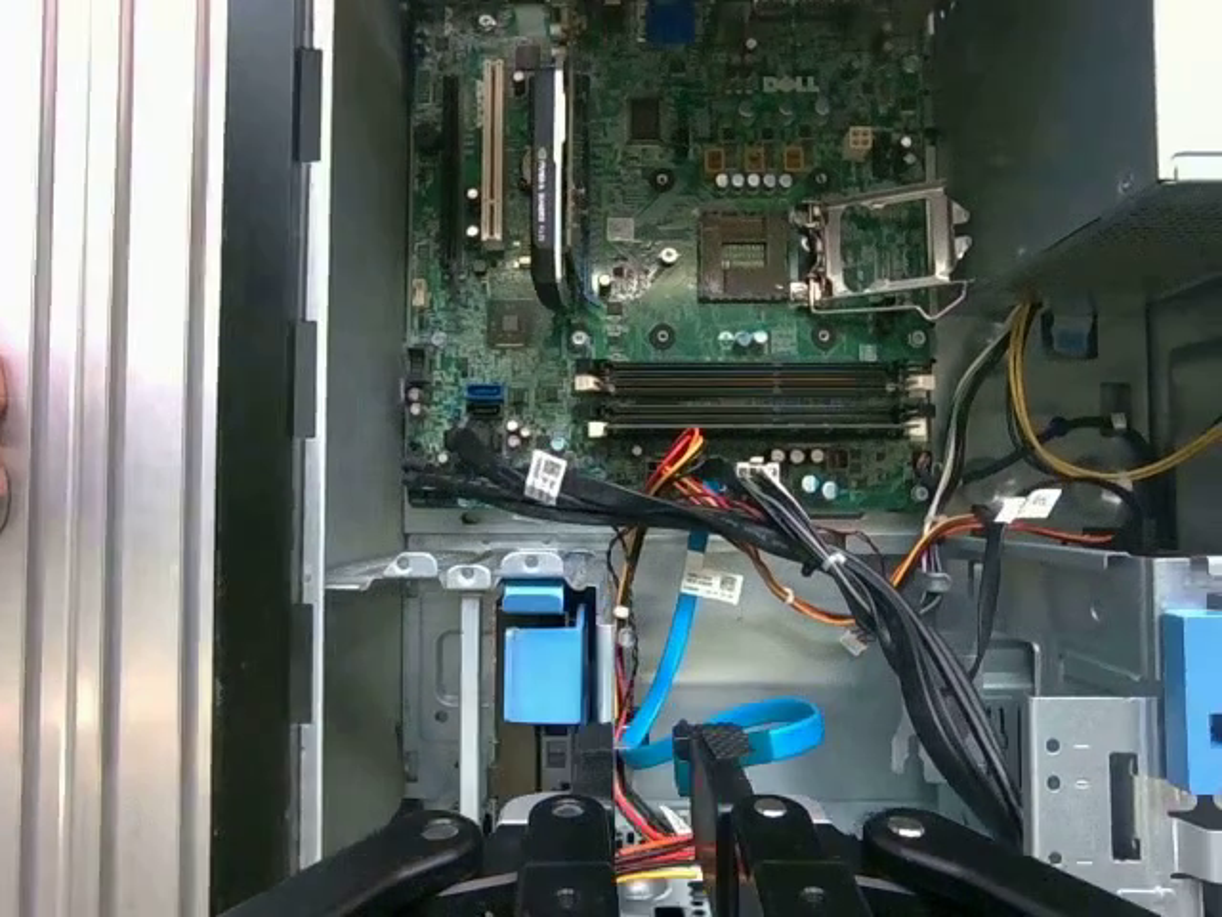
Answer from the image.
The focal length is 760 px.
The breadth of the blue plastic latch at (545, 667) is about 22 mm.
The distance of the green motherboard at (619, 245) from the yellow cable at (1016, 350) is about 184 mm.
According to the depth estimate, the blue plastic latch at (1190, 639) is 194 mm from the camera.
